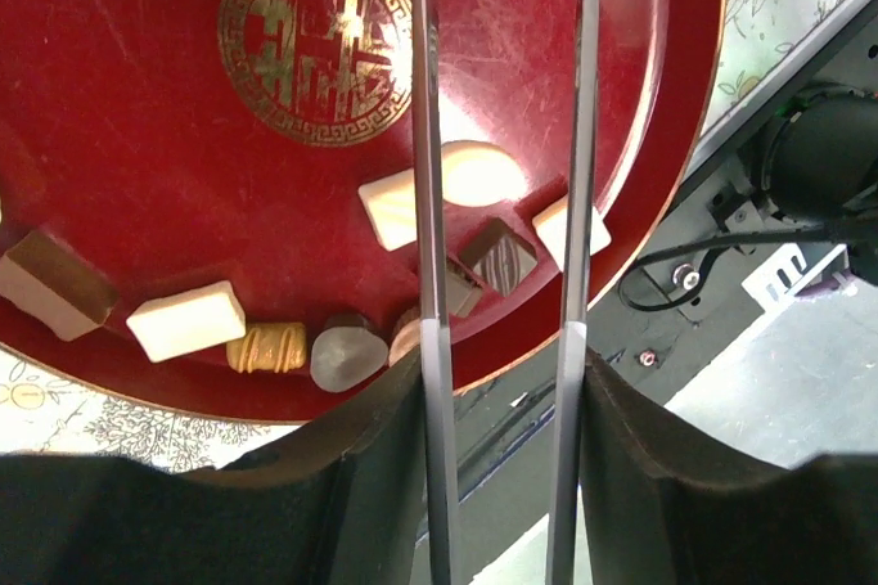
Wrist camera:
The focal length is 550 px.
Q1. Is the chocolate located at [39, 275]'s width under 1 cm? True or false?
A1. False

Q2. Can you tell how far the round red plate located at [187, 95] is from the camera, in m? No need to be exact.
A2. 0.19 m

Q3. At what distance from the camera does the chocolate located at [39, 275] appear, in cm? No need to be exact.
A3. 19 cm

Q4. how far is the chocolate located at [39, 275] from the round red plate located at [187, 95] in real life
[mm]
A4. 79 mm

